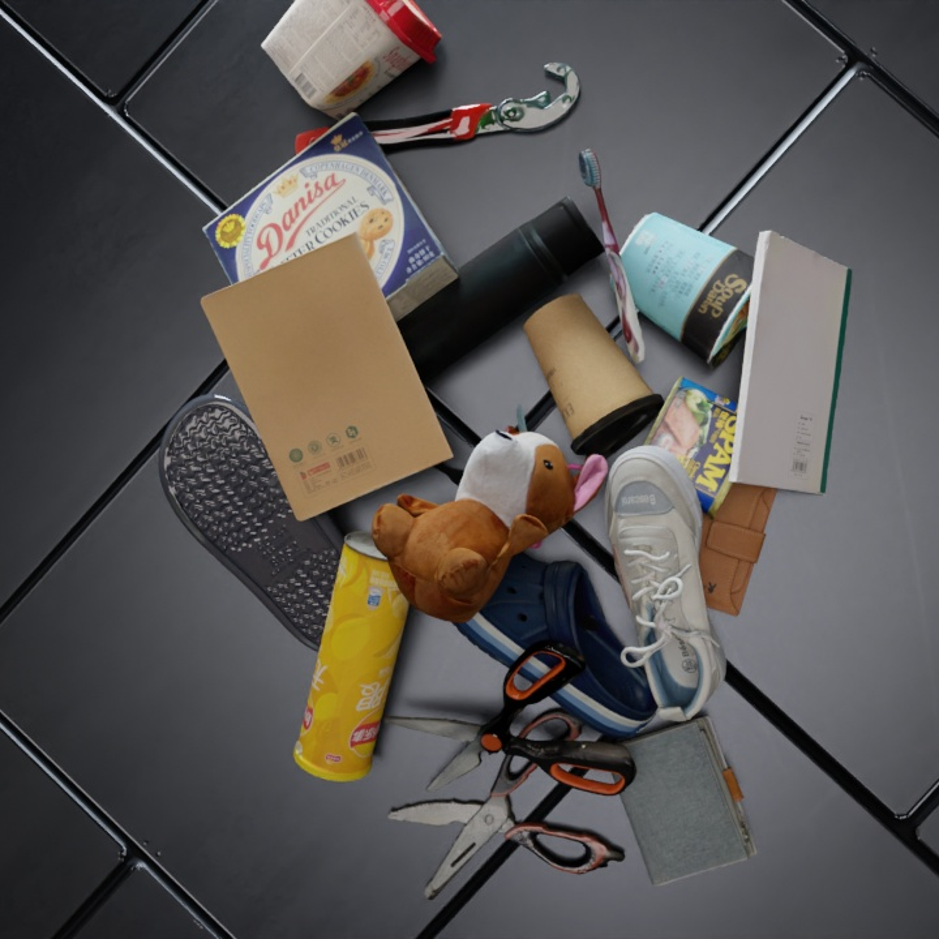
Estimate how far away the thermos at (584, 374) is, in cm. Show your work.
Opposite edges: (530, 315), (630, 440)
True size across the view ≈ 14.3 cm
Size in pixels = √((630 - 530)² + (440 - 315)²) = 160 px
Focal length ≈ 1200 px
Depth = focal length · true size / size in pixels = 1200 · 14.3 / 160 = 107.2 cm
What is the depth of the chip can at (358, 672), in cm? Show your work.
Opposite edges: (369, 536), (312, 776)
True size across the view ≈ 21.7 cm
Size in pixels = √((369 - 312)² + (776 - 536)²) = 247 px
Depth = focal length · true size / size in pixels = 1200 · 21.7 / 247 = 105.4 cm
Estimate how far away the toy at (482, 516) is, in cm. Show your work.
Opposite edges: (402, 595), (555, 442)
True size across the view ≈ 17.8 cm
Size in pixels = √((555 - 402)² + (595 - 442)²) = 216 px
Depth = focal length · true size / size in pixels = 1200 · 17.8 / 216 = 98.9 cm
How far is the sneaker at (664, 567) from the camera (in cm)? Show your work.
Opposite edges: (638, 446), (684, 720)
True size across the view ≈ 23.6 cm
Size in pixels = √((684 - 638)² + (720 - 446)²) = 278 px
Depth = focal length · true size / size in pixels = 1200 · 23.6 / 278 = 101.9 cm
